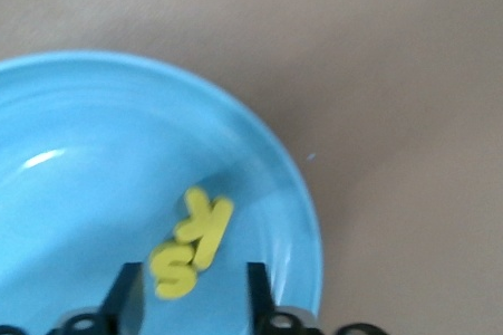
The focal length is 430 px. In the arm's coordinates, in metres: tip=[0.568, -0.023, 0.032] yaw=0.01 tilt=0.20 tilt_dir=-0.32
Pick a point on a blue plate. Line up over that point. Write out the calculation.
Blue plate: at (37, 173)
Spot straight below the gripper: (185, 253)
Gap right in the image ≈ -0.060 m
Gap up in the image ≈ 0.040 m
Image right, in the arm's axes = (cos(yaw), sin(yaw)) = (cos(0.01), sin(0.01)) = (1.000, 0.010)
Image up, in the arm's axes = (-sin(yaw), cos(yaw)) = (-0.010, 1.000)
Move = gap right × image right + gap up × image up = -0.060 × (1.000, 0.010) + 0.040 × (-0.010, 1.000) = (-0.060, 0.039) m
Target = tip + move = (0.568, -0.023) + (-0.060, 0.039) = (0.508, 0.016) m
Length of the move = √((-0.060)² + 0.039²) = 0.072 m
Lined up before the move (within 0.02 m)? 0.072 ≥ 0.02, so no
